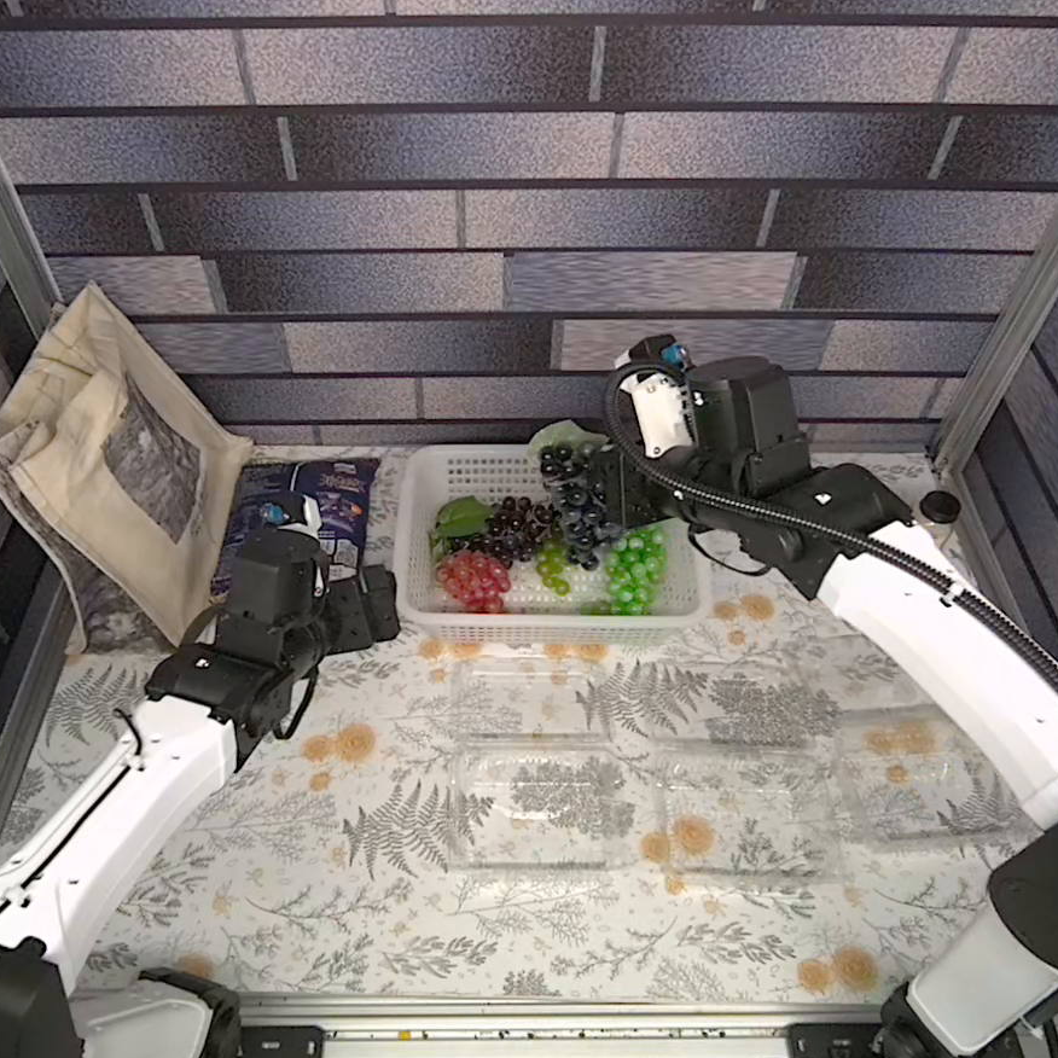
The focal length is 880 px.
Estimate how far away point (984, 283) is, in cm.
107.6
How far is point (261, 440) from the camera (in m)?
1.261
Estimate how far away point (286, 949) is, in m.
0.825
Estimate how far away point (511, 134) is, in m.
0.939
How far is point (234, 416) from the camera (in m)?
1.227
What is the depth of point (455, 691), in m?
0.988
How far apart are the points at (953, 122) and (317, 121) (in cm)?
67.5
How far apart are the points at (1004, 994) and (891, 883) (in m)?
0.307
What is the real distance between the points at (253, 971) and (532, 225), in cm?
83.6
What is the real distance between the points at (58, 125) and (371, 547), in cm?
57.6
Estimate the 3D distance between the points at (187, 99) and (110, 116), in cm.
8.6
